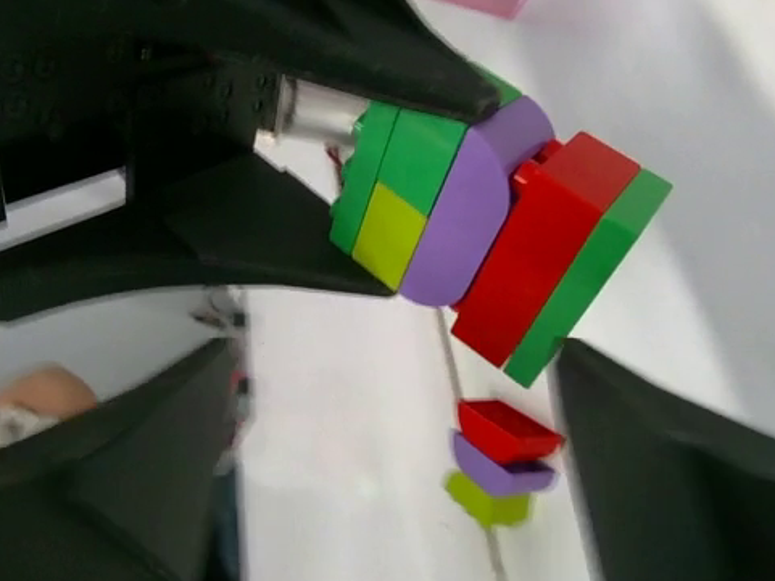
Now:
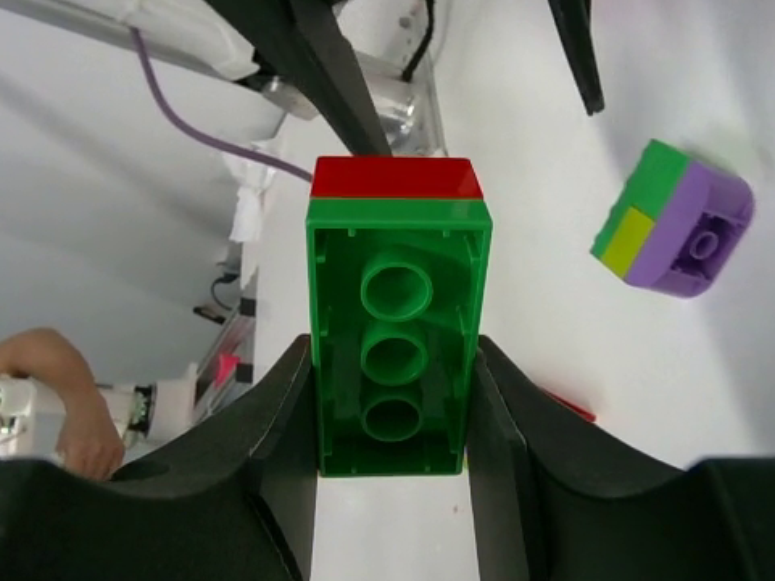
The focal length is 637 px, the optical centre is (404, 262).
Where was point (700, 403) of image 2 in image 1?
hidden
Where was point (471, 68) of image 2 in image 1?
hidden
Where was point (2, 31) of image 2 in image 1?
out of view
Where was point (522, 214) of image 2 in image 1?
hidden
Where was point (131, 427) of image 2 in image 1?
hidden
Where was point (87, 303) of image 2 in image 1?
[86, 323]
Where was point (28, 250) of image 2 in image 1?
hidden
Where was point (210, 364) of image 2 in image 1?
hidden
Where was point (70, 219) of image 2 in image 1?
hidden
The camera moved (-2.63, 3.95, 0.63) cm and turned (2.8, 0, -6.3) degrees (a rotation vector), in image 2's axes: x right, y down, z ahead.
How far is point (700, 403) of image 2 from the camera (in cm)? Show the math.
Same point in image 1: hidden, so can't triangulate
Depth by eye ≈ 28.0 cm
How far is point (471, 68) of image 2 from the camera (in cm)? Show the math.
Same point in image 1: hidden, so can't triangulate
Depth by eye ≈ 53.5 cm
